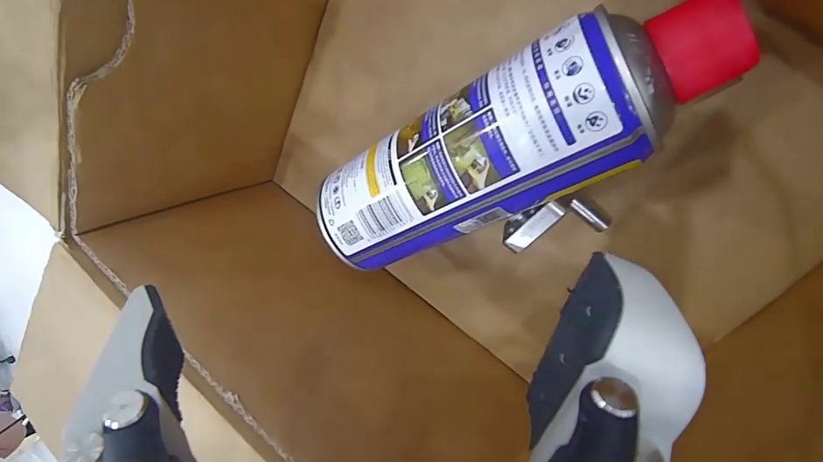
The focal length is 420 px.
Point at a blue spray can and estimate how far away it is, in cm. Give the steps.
Location: (496, 129)
Edge pixels: (339, 257), (741, 6)
Span in the image = √((741 - 339)² + (257 - 6)²) = 474 px
Physical span ≈ 19.6 cm
Depth = focal length · physical span / span in the image = 420 · 19.6 / 474 = 17.4 cm
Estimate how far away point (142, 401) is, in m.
0.080
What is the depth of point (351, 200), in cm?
21.7
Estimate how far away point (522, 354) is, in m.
0.266
